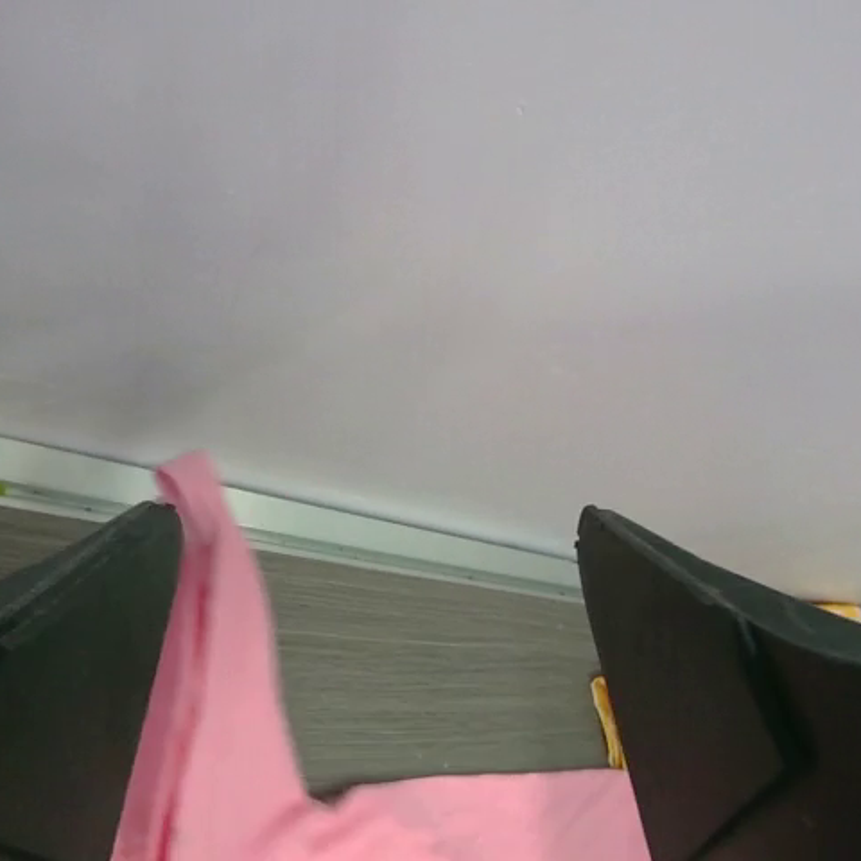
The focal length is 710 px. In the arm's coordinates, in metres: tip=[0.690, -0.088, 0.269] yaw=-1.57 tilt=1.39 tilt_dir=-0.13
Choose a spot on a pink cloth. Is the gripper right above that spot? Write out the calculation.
Pink cloth: at (216, 793)
Spot straight below the gripper: (73, 666)
Error right in the image ≈ 0.073 m
Error up in the image ≈ -0.052 m
Image right, in the arm's axes = (cos(yaw), sin(yaw)) = (cos(-1.57), sin(-1.57)) = (0.001, -1.000)
Image up, in the arm's axes = (-sin(yaw), cos(yaw)) = (1.000, 0.001)
Move = error right · image right + error up · image up = 0.073 · (0.001, -1.000) + (-0.052) · (1.000, 0.001) = (-0.052, -0.073) m
Target = tip + move = (0.690, -0.088) + (-0.052, -0.073) = (0.638, -0.161) m
Distance to move = √((-0.052)² + (-0.073)²) = 0.090 m
Lined up (within 0.02 m)? 0.090 ≥ 0.02, so no
